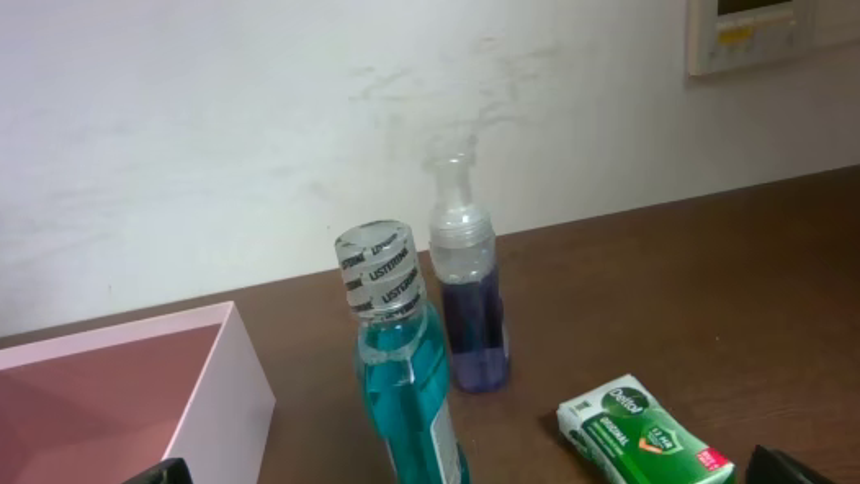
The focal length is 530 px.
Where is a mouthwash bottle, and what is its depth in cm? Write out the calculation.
Location: (399, 358)
Opposite edges: (366, 406), (447, 391)
Size in pixels = sqrt((447 - 366)^2 + (406 - 391)^2) = 82 px
True size ≈ 3.5 cm
Distance = focal length * true size / size in pixels = 530 * 3.5 / 82 = 22.6 cm
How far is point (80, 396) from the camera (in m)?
0.392
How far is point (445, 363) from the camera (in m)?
0.236
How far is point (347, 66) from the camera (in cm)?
53.1
